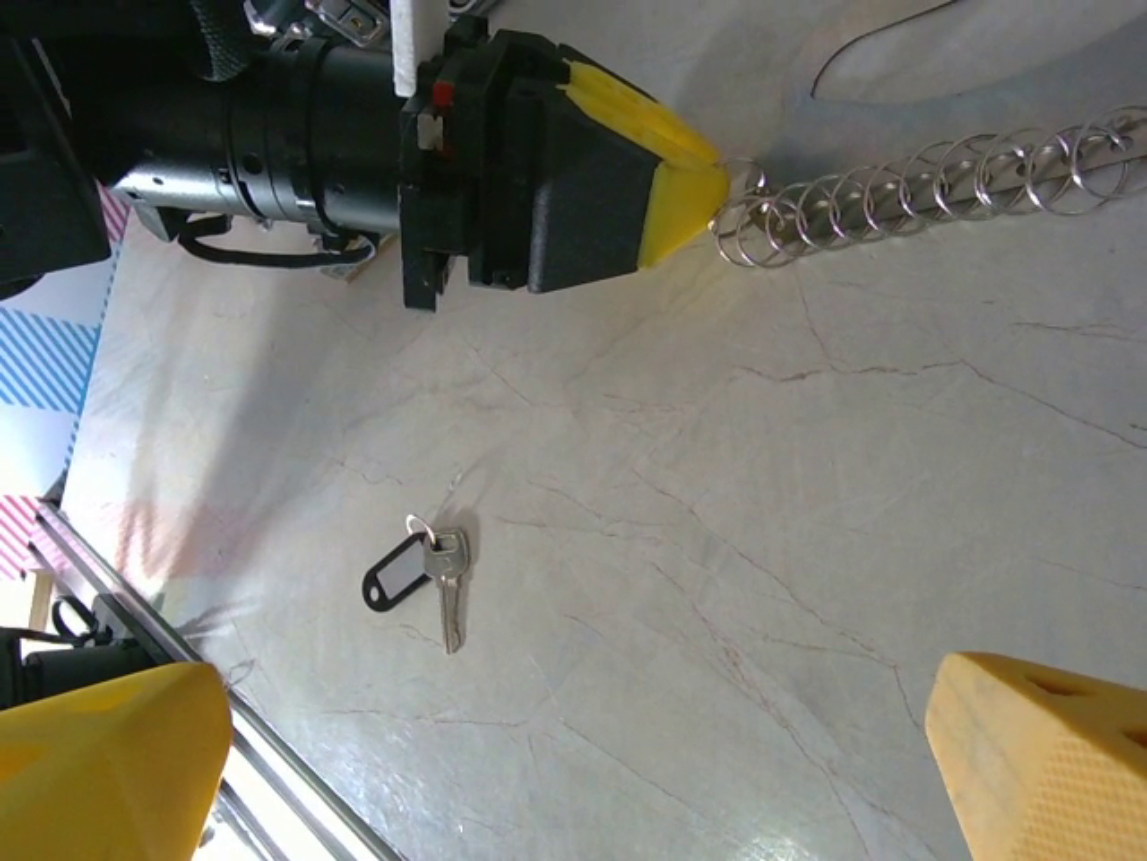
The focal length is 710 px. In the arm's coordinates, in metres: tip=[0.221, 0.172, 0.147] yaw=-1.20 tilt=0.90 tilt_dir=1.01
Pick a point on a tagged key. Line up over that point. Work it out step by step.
Tagged key: pixel (443, 578)
Where the gripper would land: (866, 640)
Offset right in the image ≈ -0.176 m
Offset up in the image ≈ 0.021 m
Image right, in the arm's axes = (cos(yaw), sin(yaw)) = (cos(-1.20), sin(-1.20)) = (0.362, -0.932)
Image up, in the arm's axes = (-sin(yaw), cos(yaw)) = (0.932, 0.362)
Move = offset right * image right + offset up * image up = -0.176 * (0.362, -0.932) + 0.021 * (0.932, 0.362) = (-0.044, 0.172) m
New position = tip + move = (0.221, 0.172) + (-0.044, 0.172) = (0.177, 0.344) m
Length of the move = sqrt((-0.044)^2 + 0.172^2) = 0.178 m
Lined up before the move (within 0.02 m)? 0.178 >= 0.02, so no
